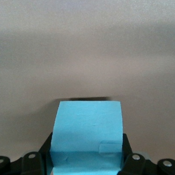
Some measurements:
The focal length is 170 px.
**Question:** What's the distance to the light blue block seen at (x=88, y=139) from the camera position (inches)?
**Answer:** 5 inches.

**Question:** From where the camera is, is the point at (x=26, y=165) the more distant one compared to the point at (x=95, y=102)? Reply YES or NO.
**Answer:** NO.

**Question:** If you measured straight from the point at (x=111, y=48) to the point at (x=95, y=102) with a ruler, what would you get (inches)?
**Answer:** 2 inches.

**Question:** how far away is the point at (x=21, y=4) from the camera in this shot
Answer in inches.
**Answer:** 6 inches.

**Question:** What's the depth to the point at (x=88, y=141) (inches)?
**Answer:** 5 inches.

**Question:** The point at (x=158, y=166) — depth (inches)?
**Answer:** 4 inches.

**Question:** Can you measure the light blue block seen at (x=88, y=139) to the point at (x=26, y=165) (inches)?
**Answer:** 2 inches.

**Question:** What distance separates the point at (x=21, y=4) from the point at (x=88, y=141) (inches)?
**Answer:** 5 inches.

